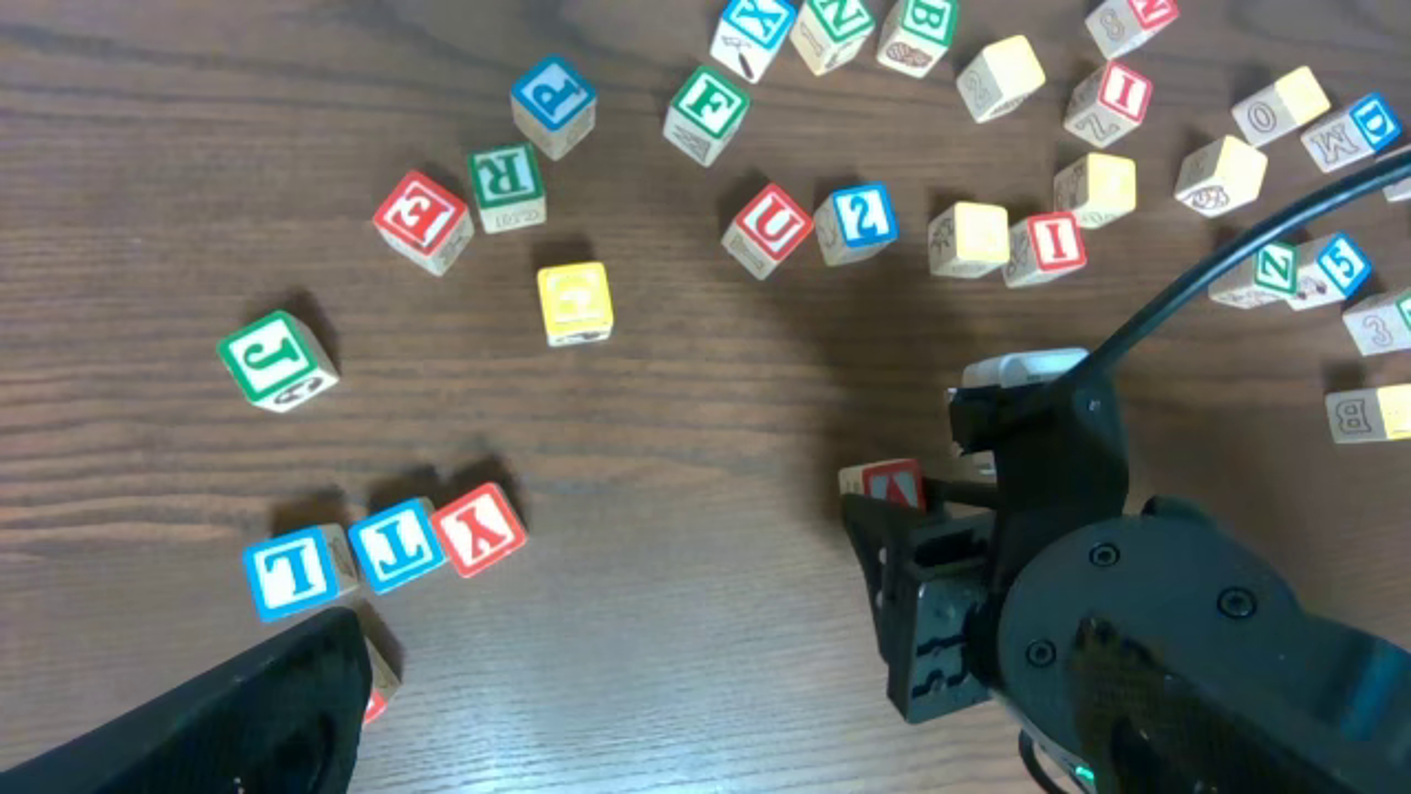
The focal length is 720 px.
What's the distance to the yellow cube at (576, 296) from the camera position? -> 32.2 centimeters
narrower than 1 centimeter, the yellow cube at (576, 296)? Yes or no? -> no
